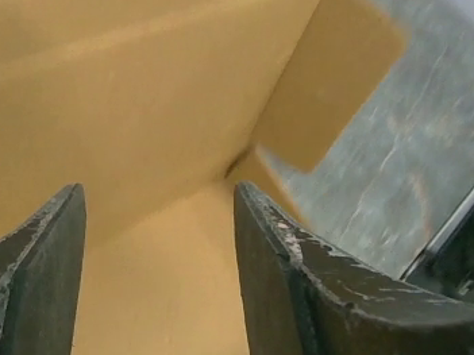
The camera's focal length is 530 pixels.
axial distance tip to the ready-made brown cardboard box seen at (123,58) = 11.2 cm
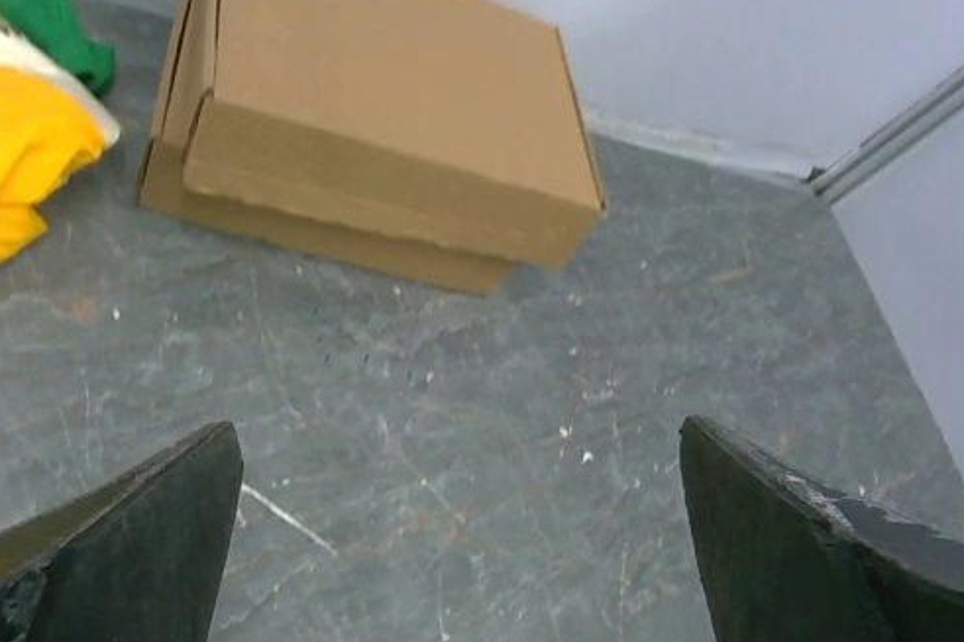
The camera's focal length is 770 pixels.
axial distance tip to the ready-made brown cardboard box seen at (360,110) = 29.6 cm
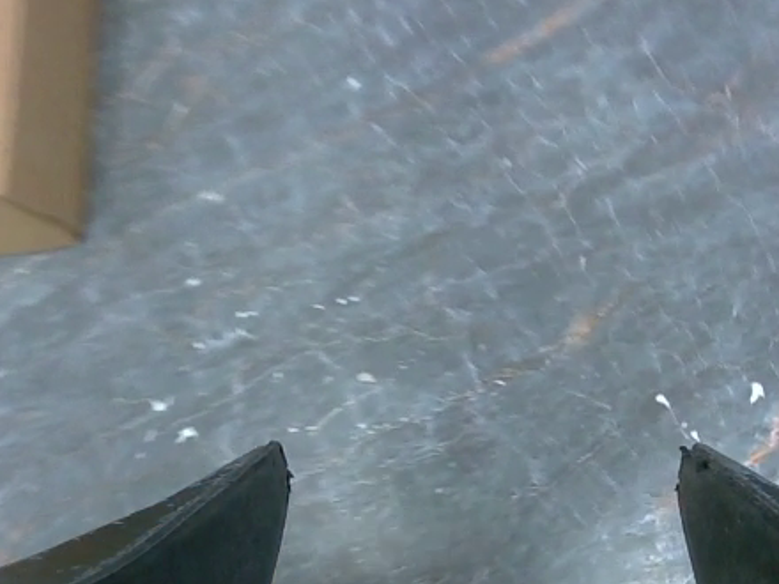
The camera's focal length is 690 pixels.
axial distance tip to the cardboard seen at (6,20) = 30.9 cm
